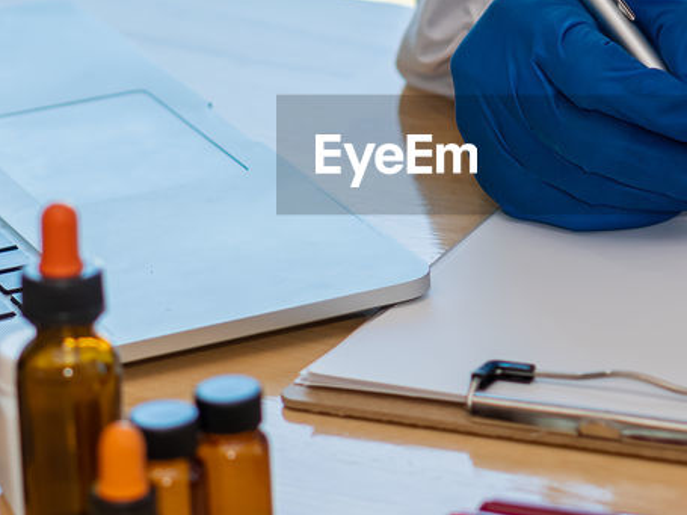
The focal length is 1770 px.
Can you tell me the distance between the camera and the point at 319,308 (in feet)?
2.94

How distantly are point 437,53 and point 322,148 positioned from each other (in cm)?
13

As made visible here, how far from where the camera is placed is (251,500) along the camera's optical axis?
2.33ft

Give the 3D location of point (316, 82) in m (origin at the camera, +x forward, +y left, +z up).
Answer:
(1.25, 0.02, 0.12)

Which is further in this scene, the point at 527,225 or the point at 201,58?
the point at 201,58

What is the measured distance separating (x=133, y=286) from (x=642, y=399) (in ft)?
0.89

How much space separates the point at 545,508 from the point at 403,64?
0.58 metres

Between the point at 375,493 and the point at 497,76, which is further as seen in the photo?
the point at 497,76

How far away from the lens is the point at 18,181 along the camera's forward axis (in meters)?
1.04

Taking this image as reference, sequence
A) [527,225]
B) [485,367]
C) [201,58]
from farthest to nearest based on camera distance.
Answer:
[201,58]
[527,225]
[485,367]

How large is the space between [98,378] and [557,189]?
1.22 feet

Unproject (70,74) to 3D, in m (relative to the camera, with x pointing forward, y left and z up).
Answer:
(1.21, 0.18, 0.12)

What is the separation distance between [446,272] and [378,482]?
20cm

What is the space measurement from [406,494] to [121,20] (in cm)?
70

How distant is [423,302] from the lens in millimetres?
907

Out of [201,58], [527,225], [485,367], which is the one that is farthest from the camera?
[201,58]

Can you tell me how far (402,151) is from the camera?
1.14 metres

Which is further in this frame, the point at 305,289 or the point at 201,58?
the point at 201,58

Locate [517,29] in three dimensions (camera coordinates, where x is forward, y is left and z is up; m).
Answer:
(1.05, -0.10, 0.14)

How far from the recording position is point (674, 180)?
37.6 inches

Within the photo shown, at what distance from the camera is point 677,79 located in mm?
987

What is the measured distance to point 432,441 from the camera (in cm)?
80

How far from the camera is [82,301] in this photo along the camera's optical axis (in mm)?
677
